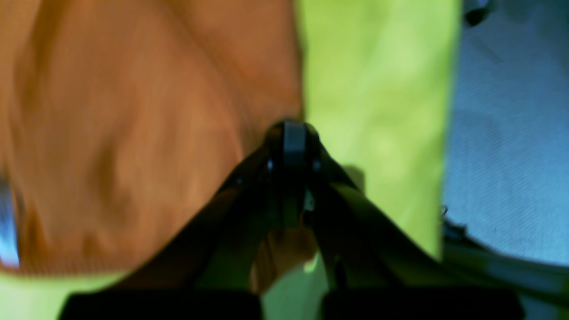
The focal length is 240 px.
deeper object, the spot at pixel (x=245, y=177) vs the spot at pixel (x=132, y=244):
the spot at pixel (x=132, y=244)
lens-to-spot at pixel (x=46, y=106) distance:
10.2 cm
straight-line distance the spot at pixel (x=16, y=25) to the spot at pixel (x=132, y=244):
10.5 cm
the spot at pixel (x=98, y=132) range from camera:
10.7 cm
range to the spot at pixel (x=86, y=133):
10.6 cm
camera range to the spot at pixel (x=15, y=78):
9.9 cm
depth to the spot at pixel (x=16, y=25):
9.8 cm
